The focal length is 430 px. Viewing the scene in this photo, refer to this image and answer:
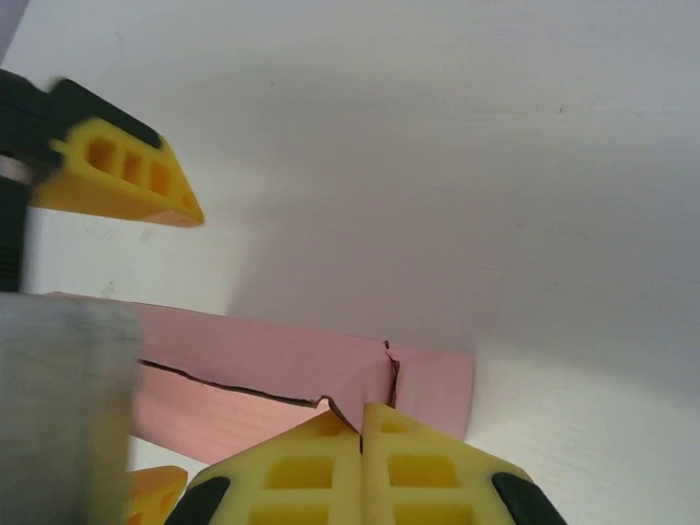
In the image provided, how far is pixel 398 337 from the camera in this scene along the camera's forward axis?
21.4 cm

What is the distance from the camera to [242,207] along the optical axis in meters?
0.282

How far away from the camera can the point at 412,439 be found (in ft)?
0.248

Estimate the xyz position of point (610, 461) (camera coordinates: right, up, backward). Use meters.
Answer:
(0.101, -0.077, -0.165)

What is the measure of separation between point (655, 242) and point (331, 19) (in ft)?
0.798

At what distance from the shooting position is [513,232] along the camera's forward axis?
0.204m

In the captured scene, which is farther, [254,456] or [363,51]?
[363,51]

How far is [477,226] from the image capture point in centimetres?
21.2

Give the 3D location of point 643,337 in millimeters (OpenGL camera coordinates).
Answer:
(118, -30, -171)

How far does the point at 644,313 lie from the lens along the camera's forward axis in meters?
0.173

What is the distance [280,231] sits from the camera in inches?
10.38

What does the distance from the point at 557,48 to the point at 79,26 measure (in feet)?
1.597

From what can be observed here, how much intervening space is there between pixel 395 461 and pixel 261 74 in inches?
11.86

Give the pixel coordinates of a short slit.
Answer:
(392, 374)

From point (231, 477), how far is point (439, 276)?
16.3 cm

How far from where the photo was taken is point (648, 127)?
190mm

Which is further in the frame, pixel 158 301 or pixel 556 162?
pixel 158 301

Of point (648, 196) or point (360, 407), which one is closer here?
point (360, 407)
